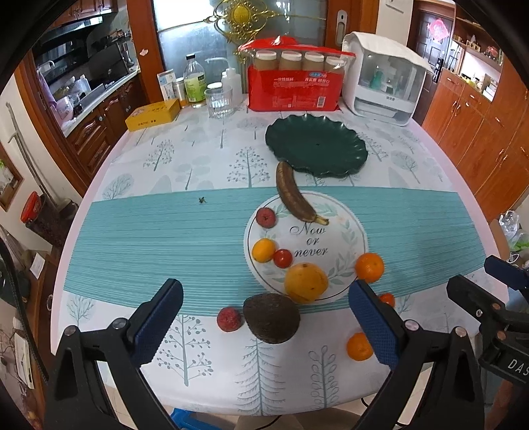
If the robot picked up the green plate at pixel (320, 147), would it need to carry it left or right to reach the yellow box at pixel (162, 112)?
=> left
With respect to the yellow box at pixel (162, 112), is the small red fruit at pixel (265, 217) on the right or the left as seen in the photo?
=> right
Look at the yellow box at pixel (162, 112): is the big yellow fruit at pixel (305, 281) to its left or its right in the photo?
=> right
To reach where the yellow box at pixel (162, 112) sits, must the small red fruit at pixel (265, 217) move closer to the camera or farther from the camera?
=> farther
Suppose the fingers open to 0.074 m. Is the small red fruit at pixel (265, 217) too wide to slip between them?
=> no
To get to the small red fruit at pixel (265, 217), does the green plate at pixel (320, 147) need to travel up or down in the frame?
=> down
